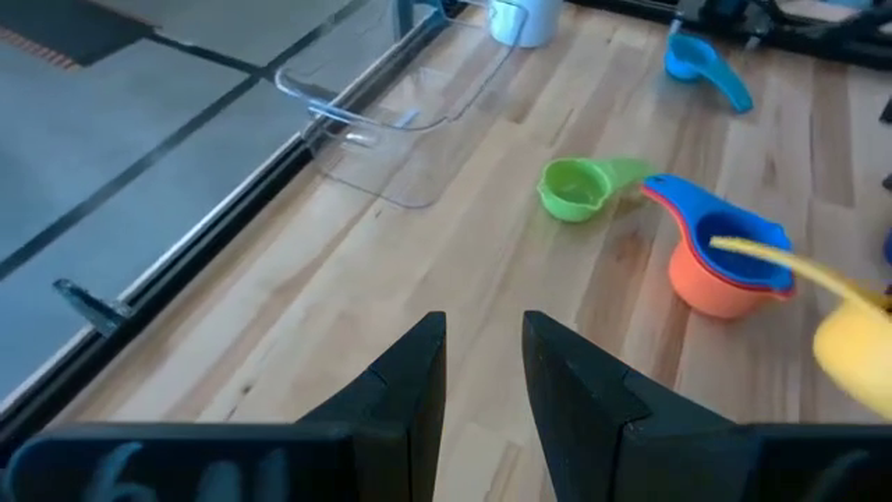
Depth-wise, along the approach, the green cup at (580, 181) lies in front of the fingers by 0.356 m.
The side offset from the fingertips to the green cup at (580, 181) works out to 0.121 m to the right.
